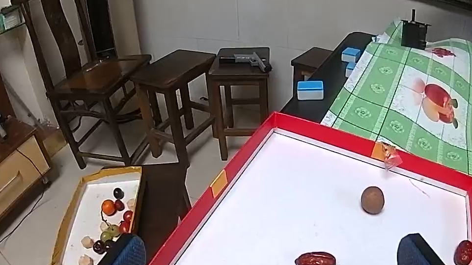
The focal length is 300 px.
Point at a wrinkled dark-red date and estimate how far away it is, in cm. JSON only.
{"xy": [322, 261], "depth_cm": 22.1}
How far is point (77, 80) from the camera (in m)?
1.219
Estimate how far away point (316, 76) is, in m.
0.530
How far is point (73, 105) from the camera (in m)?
1.244
